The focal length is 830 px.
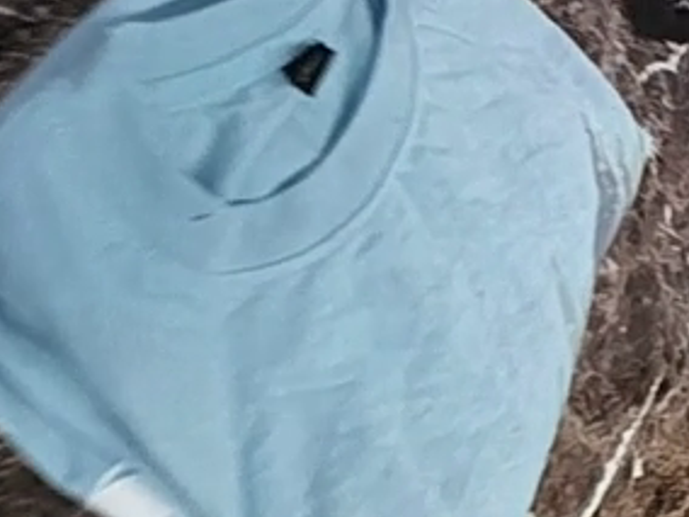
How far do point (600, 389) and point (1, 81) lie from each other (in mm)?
260

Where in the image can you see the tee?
(268, 202)

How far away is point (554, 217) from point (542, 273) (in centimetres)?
2.3

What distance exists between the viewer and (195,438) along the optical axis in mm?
215

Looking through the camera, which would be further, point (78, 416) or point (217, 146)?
point (217, 146)

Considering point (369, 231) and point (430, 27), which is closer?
point (369, 231)

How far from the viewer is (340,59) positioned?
262 millimetres

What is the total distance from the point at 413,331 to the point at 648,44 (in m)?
0.265

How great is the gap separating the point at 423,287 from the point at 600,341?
121 mm

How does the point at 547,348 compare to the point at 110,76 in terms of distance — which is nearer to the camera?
the point at 110,76

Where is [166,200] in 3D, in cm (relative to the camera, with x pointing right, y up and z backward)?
(-4.8, 1.5, -21.9)

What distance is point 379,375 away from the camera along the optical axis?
0.819 feet

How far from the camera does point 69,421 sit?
0.659ft

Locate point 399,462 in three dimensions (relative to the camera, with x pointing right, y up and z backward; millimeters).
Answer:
(17, -60, -243)

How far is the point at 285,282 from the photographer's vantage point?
24.0cm

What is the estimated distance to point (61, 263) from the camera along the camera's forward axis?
19.9 cm

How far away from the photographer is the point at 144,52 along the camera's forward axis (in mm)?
221

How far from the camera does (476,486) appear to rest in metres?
0.251
